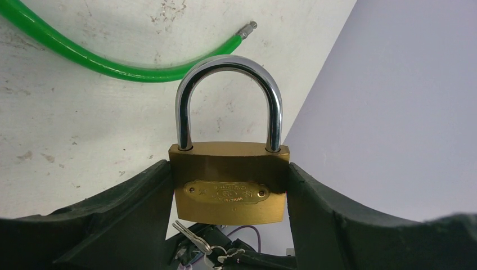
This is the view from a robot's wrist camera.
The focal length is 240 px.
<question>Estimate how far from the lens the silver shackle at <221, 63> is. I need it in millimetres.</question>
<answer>~126 mm</answer>
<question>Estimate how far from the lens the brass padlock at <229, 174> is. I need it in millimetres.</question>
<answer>~138 mm</answer>
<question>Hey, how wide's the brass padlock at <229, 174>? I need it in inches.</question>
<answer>~2.2 in</answer>
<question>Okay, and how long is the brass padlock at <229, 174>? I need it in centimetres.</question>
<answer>~9.9 cm</answer>
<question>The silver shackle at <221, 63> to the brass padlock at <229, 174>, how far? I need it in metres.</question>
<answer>~0.060 m</answer>
